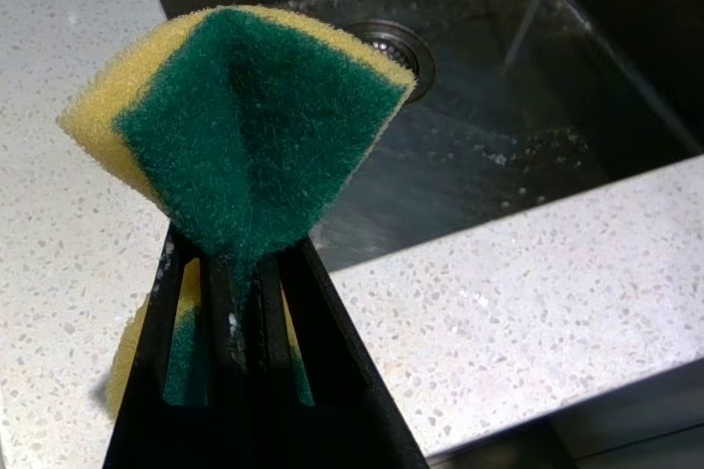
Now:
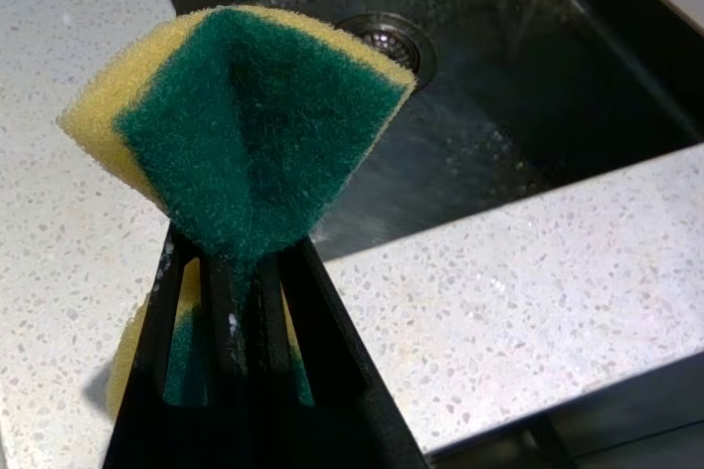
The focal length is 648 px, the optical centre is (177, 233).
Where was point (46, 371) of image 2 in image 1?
[44, 383]
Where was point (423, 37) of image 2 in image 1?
[421, 46]
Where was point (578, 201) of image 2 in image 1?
[561, 217]
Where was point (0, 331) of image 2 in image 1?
[0, 344]
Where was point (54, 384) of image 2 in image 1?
[51, 395]
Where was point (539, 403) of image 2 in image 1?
[518, 416]
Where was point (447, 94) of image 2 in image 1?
[443, 103]
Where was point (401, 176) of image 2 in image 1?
[398, 184]
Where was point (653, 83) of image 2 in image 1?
[650, 91]
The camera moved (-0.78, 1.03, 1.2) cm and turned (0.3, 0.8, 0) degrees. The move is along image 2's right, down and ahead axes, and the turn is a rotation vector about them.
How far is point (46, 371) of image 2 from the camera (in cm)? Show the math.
Same point in image 1: (44, 383)
Lens distortion: small
Corrected for the turn = (44, 383) rotated by (-0.3, -0.8, 0) degrees = (34, 387)
Disparity in y = 387 - 371 = 16 px
Pixels from centre = 387 - 233 = 154 px
Depth = (focal length * move down - pixels from centre * move ahead) / disparity = (648 * 1.03 - 154 * 1.2) / 16 = (667.44 - 184.8) / 16 = 482.64 / 16 = 30.2 cm
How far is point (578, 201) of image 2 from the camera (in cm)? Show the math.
Same point in image 1: (561, 217)
Lens distortion: small
Corrected for the turn = (561, 217) rotated by (-0.3, -0.8, 0) degrees = (549, 221)
Disparity in x = 549 - 578 = -29 px
Pixels from centre = 549 - 177 = 372 px
Depth = (focal length * move right - pixels from centre * move ahead) / disparity = (648 * (-0.78) - 372 * 1.2) / (-29) = (-505.44 - 446.4) / (-29) = -951.84 / (-29) = 32.8 cm
